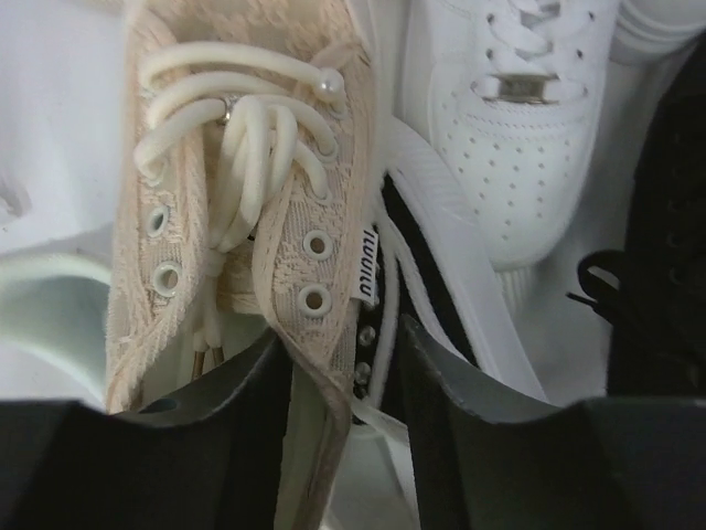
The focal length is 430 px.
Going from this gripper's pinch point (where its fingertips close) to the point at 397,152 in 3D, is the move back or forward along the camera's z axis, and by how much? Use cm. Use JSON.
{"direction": "forward", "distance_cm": 3.8}

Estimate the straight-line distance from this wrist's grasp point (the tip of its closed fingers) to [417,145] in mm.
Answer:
94

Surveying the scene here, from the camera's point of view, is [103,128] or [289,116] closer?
[289,116]

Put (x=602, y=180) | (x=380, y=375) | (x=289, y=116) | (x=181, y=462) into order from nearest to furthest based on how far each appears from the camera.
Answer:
(x=181, y=462) → (x=289, y=116) → (x=380, y=375) → (x=602, y=180)

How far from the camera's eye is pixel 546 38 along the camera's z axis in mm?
165

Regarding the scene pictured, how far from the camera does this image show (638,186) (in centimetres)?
20.5

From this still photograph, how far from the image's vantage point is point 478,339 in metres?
0.16

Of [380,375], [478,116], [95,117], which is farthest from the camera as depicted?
[95,117]

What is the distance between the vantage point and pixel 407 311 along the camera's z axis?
0.542 ft

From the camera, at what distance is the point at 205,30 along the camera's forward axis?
0.13 m

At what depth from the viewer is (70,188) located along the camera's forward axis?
296mm

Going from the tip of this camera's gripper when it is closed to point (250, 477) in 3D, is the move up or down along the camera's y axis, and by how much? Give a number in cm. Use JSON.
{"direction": "down", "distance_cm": 1.8}

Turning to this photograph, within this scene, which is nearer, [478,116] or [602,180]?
[478,116]

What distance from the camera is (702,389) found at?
0.14m

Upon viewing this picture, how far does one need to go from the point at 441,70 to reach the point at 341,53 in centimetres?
7.6

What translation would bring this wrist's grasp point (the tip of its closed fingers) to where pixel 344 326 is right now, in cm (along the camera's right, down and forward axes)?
(0.0, -0.3, -2.1)

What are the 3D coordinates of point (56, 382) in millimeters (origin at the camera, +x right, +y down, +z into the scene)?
(-221, 87, 319)

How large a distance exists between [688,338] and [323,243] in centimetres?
12.9

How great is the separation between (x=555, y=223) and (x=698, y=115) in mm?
70

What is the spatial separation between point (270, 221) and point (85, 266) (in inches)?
5.07

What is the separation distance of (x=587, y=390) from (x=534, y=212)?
0.424 ft

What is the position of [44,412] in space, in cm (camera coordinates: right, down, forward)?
(-2.4, 1.2, 3.4)

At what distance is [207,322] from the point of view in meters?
0.12

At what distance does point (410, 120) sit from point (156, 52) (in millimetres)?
130

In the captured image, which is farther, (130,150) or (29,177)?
(29,177)

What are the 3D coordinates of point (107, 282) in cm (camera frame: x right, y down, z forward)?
(-11.4, 0.8, 20.1)

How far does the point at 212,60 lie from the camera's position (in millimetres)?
122
